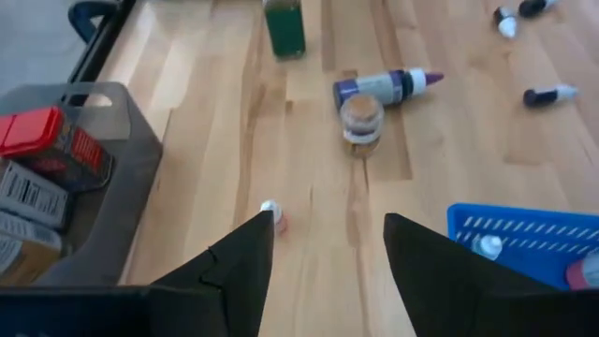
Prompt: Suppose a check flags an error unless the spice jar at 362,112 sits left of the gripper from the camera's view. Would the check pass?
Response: No.

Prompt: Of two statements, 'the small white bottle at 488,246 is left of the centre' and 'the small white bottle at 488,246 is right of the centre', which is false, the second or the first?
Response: The first.

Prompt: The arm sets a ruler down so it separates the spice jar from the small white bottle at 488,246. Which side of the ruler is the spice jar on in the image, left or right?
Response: Left.

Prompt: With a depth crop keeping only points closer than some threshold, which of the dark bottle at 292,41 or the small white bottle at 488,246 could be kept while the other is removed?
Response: The small white bottle.

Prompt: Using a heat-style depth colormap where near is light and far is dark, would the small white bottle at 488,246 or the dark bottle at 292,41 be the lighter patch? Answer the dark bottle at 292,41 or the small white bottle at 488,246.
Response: The small white bottle.

